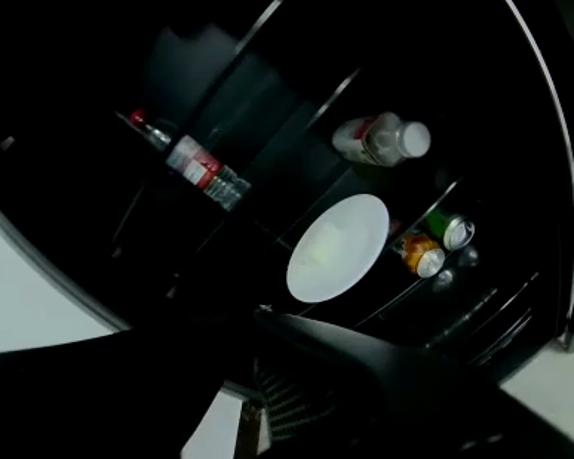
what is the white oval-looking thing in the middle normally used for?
it's normally used for holding or serving food.

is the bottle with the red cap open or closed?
closed

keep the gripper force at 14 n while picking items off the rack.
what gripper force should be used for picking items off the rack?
the gripper force should be 14 n.

what is distance between the plate @ (338, 249) and the cans @ (423, 252)
Around 17.6 cm.

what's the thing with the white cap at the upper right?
a bottle

